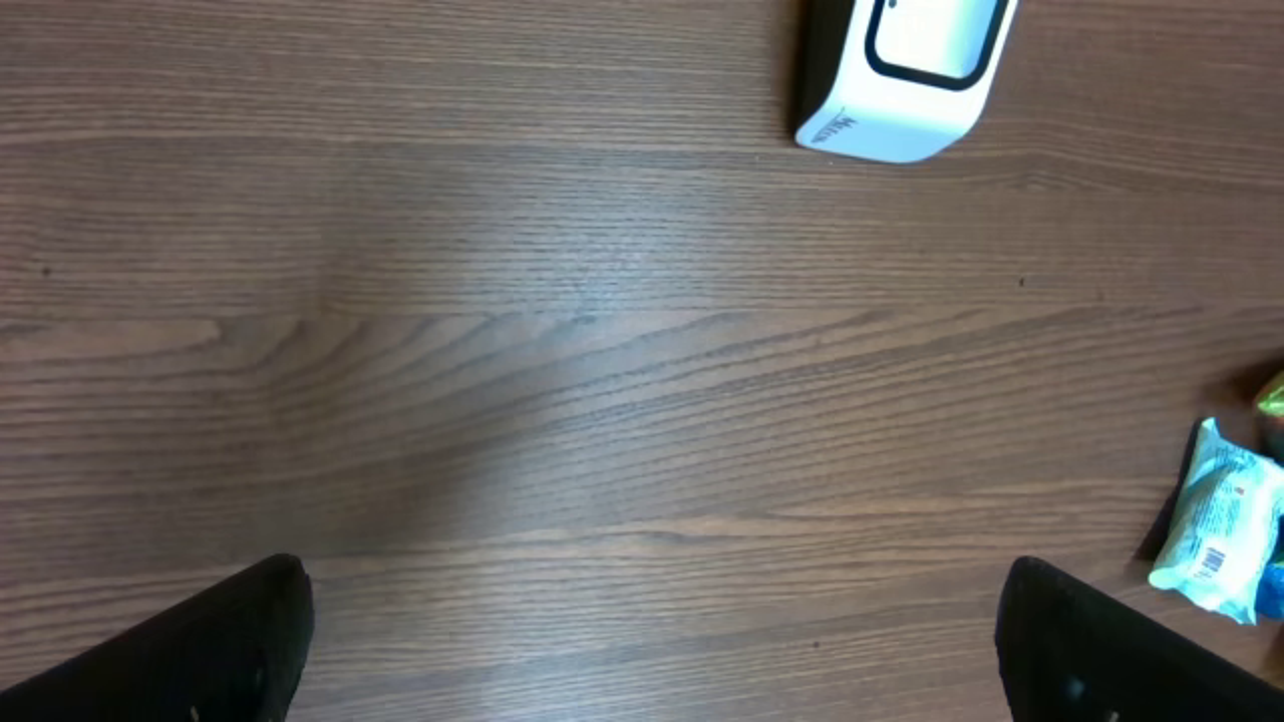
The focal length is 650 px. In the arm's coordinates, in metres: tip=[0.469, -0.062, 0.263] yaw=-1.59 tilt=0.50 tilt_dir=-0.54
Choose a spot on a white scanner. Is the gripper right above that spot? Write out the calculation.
White scanner: at (903, 53)
Spot straight below the gripper: (515, 409)
Offset right in the picture ≈ 0.184 m
Offset up in the picture ≈ 0.185 m
Picture right, in the arm's axes = (cos(yaw), sin(yaw)) = (cos(-1.59), sin(-1.59)) = (-0.019, -1.000)
Picture up, in the arm's axes = (-sin(yaw), cos(yaw)) = (1.000, -0.019)
Move = offset right · picture right + offset up · picture up = 0.184 · (-0.019, -1.000) + 0.185 · (1.000, -0.019) = (0.182, -0.188) m
New position = tip + move = (0.469, -0.062) + (0.182, -0.188) = (0.651, -0.250) m
Distance to move = √(0.182² + (-0.188)²) = 0.262 m
Lined up (within 0.02 m)? 0.262 ≥ 0.02, so no
